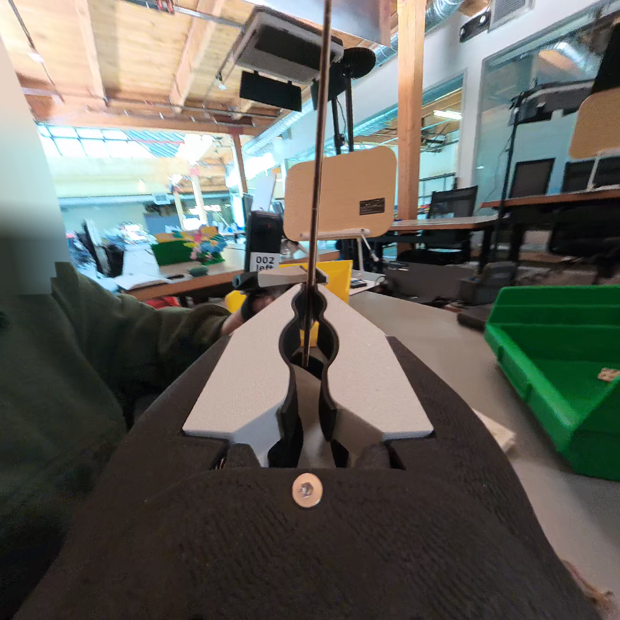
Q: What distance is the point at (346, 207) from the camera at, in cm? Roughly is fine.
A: 74cm
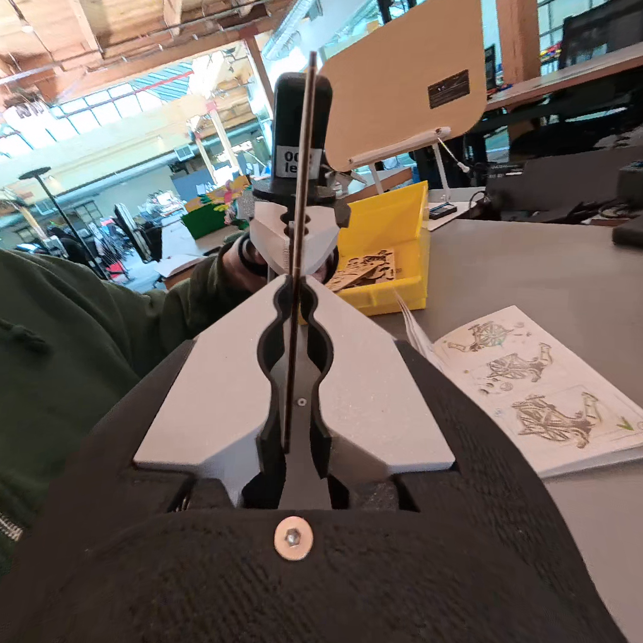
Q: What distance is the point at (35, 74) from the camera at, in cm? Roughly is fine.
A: 435cm
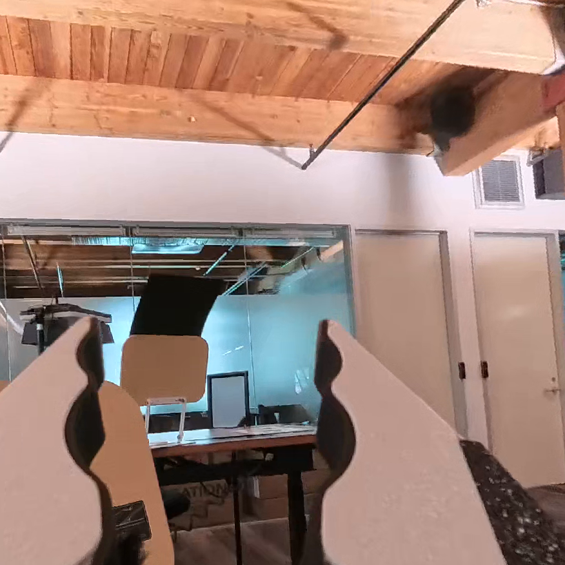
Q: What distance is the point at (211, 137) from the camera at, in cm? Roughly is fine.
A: 434cm
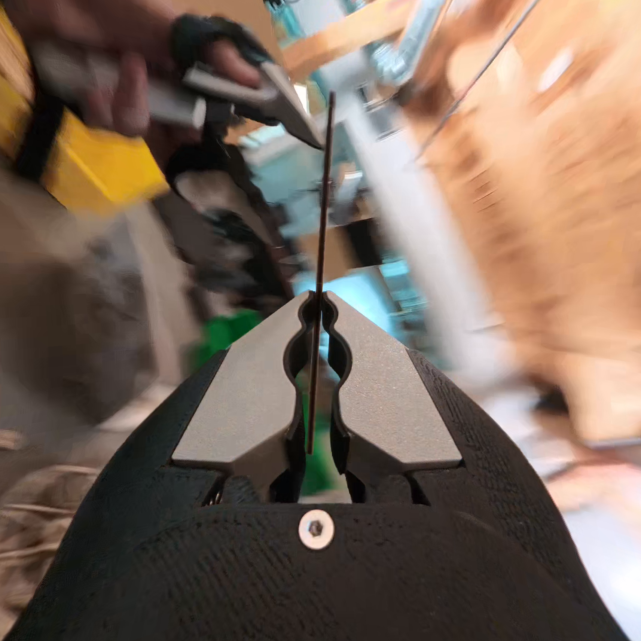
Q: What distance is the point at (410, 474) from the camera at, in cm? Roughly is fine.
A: 6cm
